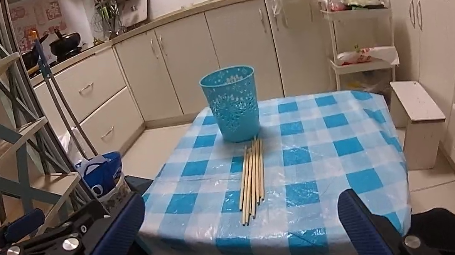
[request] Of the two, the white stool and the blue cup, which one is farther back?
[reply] the white stool
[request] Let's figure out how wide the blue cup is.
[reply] 4.6 inches
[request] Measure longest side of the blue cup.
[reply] 7.6 inches
